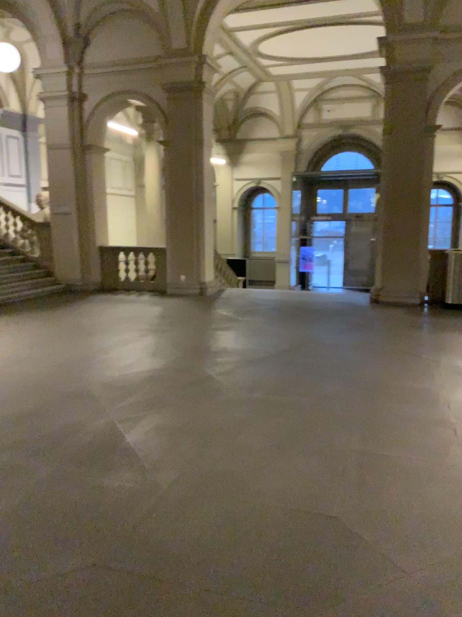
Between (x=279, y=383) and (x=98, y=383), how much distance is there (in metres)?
1.73

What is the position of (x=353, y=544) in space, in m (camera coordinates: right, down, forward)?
(0.60, 1.18, 2.50)

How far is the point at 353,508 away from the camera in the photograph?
2.81 meters

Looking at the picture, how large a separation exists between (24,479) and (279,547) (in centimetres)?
163

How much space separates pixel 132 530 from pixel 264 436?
1379 millimetres

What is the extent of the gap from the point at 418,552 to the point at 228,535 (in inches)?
36.0

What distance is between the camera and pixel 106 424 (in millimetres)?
3969

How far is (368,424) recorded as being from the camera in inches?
156

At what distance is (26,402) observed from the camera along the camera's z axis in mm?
4410

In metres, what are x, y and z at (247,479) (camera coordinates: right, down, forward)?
(0.11, 1.08, 3.12)

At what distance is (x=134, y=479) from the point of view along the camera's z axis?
312 cm

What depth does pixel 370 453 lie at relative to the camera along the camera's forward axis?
3.47 metres

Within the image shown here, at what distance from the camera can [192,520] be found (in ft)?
8.86

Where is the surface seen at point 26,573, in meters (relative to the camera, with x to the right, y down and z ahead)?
(-0.91, 1.21, 2.29)

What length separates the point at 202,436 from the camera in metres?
3.76

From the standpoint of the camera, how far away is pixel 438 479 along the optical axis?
10.2 feet
